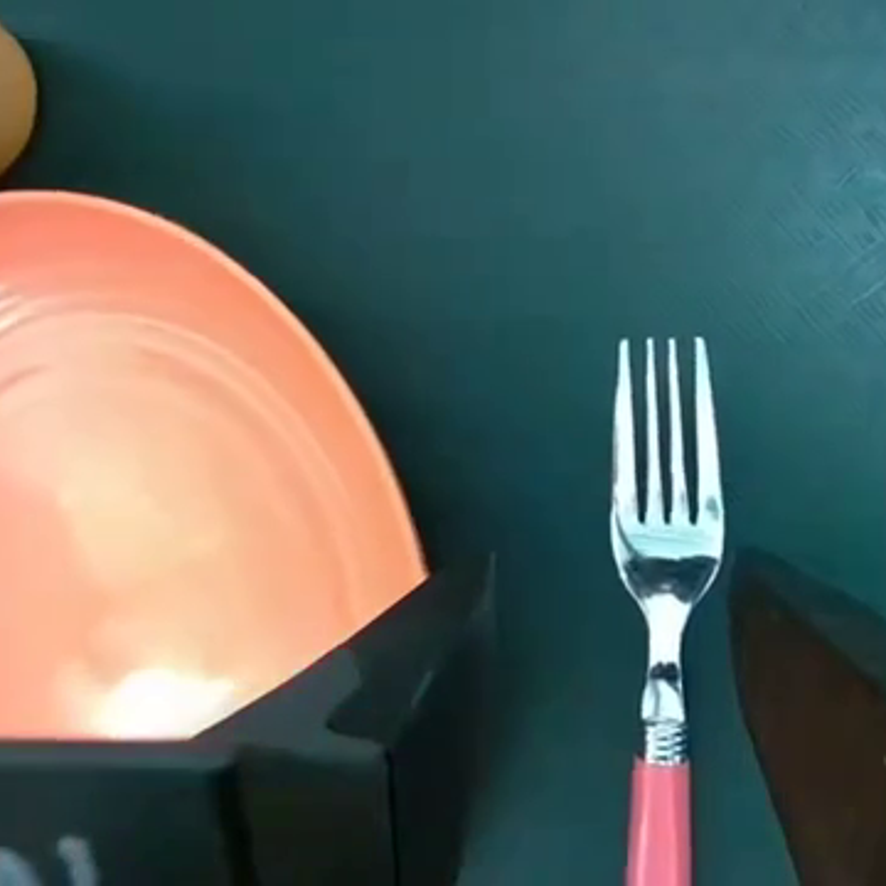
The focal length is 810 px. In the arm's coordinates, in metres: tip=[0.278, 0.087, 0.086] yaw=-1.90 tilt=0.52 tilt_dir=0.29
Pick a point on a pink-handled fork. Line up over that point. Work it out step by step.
Pink-handled fork: pixel (665, 527)
Spot straight below the gripper: (699, 548)
Offset right in the image: about -0.008 m
Offset up in the image: about 0.005 m
Image right, in the arm's axes = (cos(yaw), sin(yaw)) = (cos(-1.90), sin(-1.90)) = (-0.323, -0.946)
Image up, in the arm's axes = (-sin(yaw), cos(yaw)) = (0.946, -0.323)
Move = offset right * image right + offset up * image up = -0.008 * (-0.323, -0.946) + 0.005 * (0.946, -0.323) = (0.007, 0.006) m
Target = tip + move = (0.278, 0.087) + (0.007, 0.006) = (0.285, 0.093) m
Distance to move = sqrt(0.007^2 + 0.006^2) = 0.009 m
Already lined up (within 0.02 m)? 0.009 < 0.02, so yes
